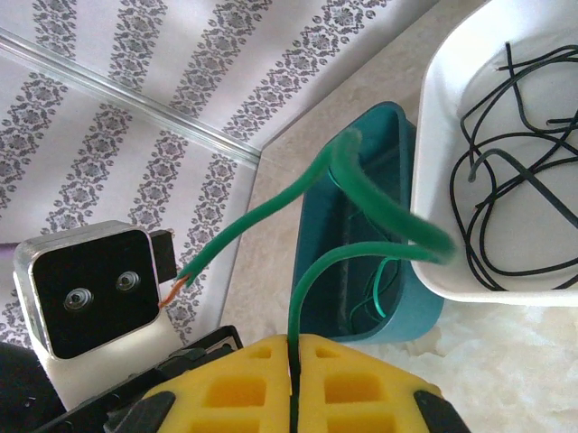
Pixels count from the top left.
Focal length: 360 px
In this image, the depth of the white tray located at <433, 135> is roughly 12.1in.
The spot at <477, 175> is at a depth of 12.1in.
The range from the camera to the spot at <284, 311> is 20.7in.
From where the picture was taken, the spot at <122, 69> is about 28.9in away.
